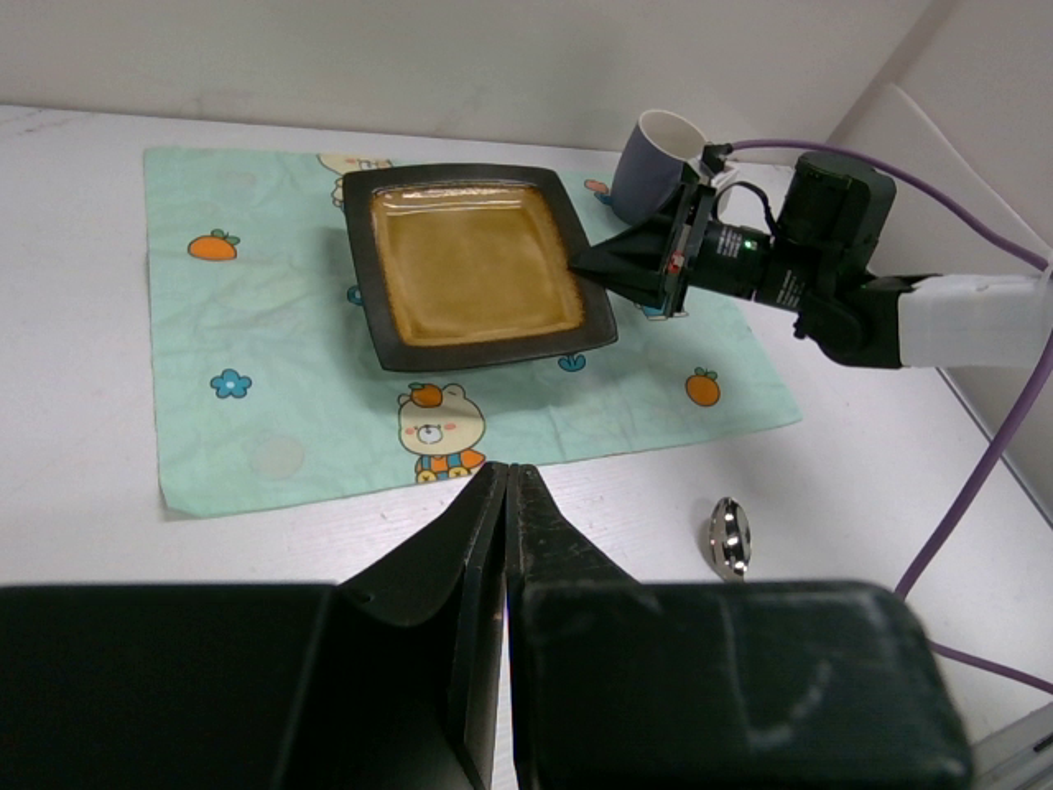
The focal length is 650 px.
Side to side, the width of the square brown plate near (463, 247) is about 7.7 inches.
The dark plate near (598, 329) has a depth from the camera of 20.4 inches.
